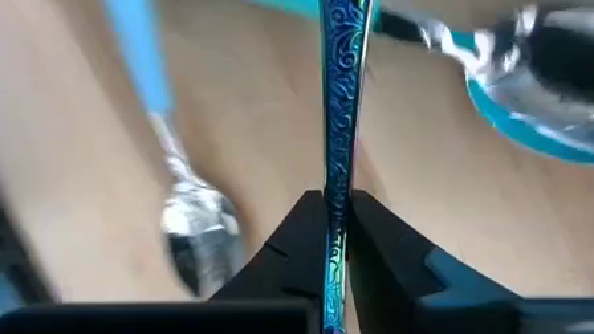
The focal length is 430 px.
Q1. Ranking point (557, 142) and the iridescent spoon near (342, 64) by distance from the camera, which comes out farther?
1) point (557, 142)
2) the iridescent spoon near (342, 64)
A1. 1)

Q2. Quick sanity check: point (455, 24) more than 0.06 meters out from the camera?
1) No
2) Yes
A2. 2)

